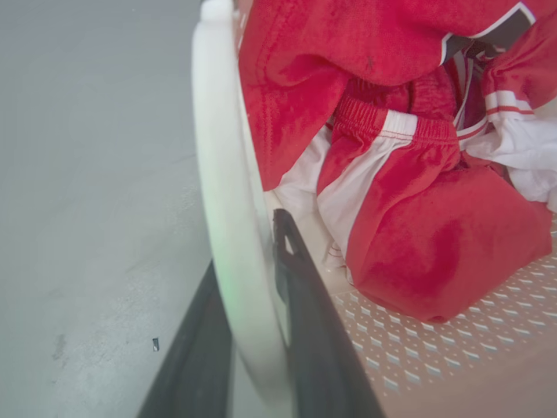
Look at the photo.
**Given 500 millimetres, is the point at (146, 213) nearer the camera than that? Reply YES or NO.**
YES.

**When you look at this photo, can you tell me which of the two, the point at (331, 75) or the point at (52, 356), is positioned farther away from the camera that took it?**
The point at (52, 356).

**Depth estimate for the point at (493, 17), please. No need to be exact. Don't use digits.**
One hundred forty-nine millimetres.

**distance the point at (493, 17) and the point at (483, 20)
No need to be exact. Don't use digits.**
Six millimetres.

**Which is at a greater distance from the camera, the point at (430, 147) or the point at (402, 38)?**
The point at (430, 147).

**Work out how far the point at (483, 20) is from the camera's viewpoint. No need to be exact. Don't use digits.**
One hundred fifty millimetres.

